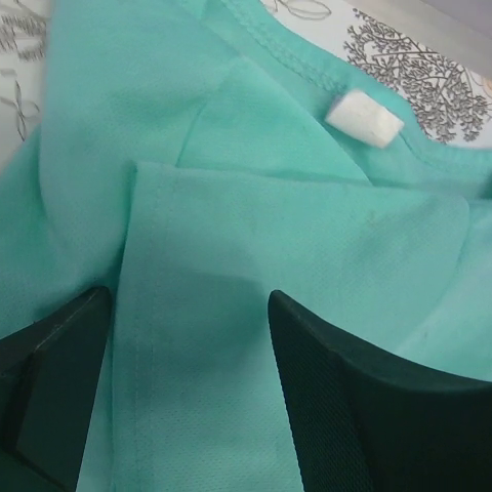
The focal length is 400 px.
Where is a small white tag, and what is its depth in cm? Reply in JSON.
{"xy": [356, 115], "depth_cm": 16.6}
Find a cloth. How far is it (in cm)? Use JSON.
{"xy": [46, 235], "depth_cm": 14.4}
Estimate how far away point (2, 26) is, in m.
0.14
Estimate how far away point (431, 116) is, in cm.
18.4
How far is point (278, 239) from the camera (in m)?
0.16
